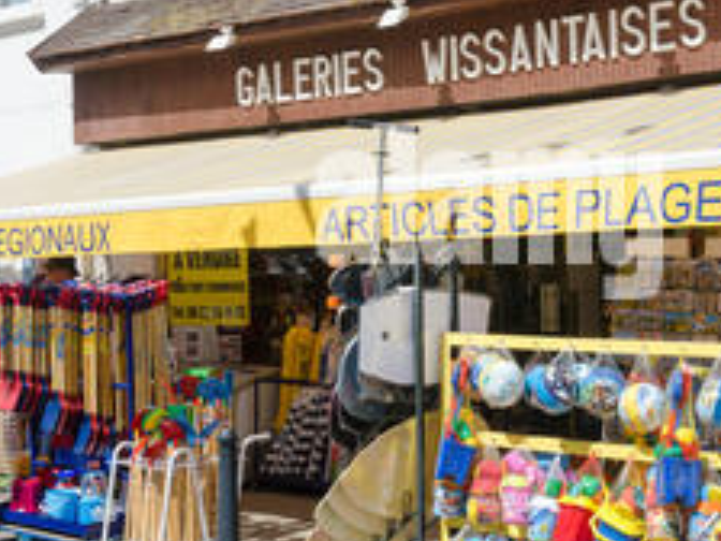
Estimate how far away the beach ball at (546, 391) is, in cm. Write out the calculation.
Opposite edges: (554, 360), (554, 416)
True size ~ 25.7 cm
Size in pixels = 416 - 360 = 56 px
Focal length ~ 1390 px
Distance from the camera = focal length * true size / size in pixels = 1390 * 25.7 / 56 = 637.9 cm
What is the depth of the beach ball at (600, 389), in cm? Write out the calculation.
Opposite edges: (600, 360), (600, 417)
True size ~ 25.7 cm
Size in pixels = 417 - 360 = 57 px
Distance from the camera = focal length * true size / size in pixels = 1390 * 25.7 / 57 = 626.7 cm
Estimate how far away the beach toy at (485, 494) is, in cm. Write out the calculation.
Opposite edges: (486, 452), (484, 527)
True size ~ 35.1 cm
Size in pixels = sqrt((486 - 484)**2 + (527 - 452)**2) = 75 px
Distance from the camera = focal length * true size / size in pixels = 1390 * 35.1 / 75 = 650.5 cm
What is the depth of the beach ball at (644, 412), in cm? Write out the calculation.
Opposite edges: (641, 381), (641, 436)
True size ~ 24.0 cm
Size in pixels = 436 - 381 = 55 px
Distance from the camera = focal length * true size / size in pixels = 1390 * 24.0 / 55 = 606.5 cm
